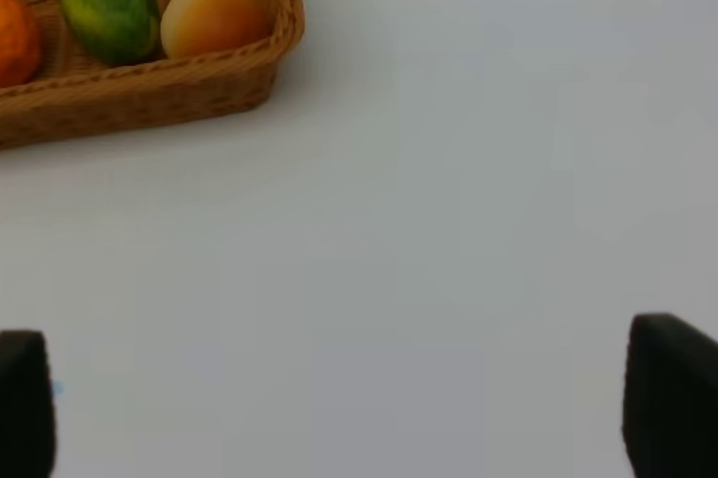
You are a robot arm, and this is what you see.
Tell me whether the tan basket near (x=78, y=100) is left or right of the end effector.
left
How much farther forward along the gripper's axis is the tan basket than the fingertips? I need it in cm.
about 37.2cm
